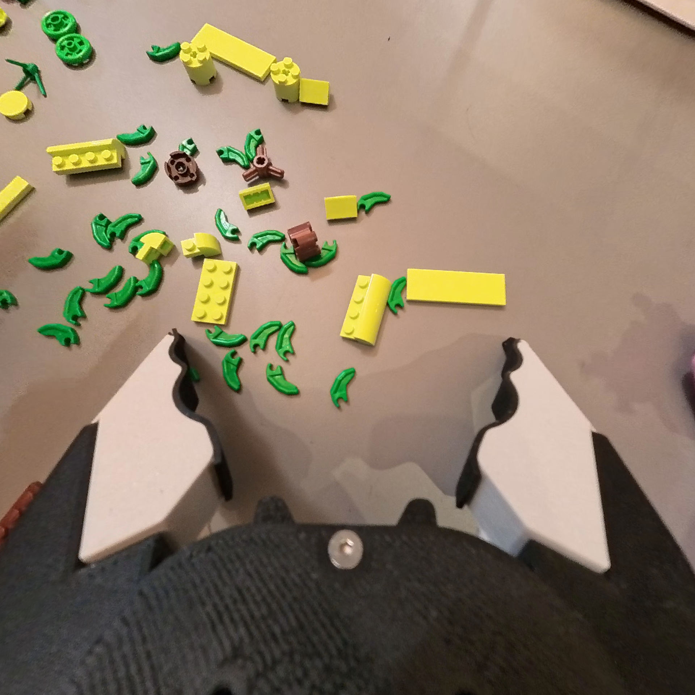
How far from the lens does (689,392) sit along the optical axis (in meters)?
0.138

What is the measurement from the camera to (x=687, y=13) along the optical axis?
0.172 metres

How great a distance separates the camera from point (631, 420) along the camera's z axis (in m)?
0.135

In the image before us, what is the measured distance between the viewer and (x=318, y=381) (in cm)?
13.8

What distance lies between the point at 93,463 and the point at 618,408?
0.651ft

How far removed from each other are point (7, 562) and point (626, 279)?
0.771 feet

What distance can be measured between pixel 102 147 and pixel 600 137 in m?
0.268

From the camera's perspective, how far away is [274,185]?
0.156 metres

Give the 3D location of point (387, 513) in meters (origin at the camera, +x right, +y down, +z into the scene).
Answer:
(0.018, 0.073, 0.128)

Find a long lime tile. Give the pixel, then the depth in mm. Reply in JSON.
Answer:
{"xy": [455, 287], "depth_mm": 144}

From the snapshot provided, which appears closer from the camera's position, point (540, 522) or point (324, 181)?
point (540, 522)

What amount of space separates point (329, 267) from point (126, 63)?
0.563 ft

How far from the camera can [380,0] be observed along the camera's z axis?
0.178 meters

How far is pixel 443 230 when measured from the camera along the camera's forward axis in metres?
0.152

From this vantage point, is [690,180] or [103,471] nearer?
[103,471]

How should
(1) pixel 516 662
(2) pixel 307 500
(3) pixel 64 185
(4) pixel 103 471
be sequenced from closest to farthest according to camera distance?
(1) pixel 516 662 → (4) pixel 103 471 → (2) pixel 307 500 → (3) pixel 64 185

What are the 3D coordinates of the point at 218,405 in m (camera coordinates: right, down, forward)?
(-0.060, 0.027, 0.135)

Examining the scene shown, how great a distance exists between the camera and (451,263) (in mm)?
149
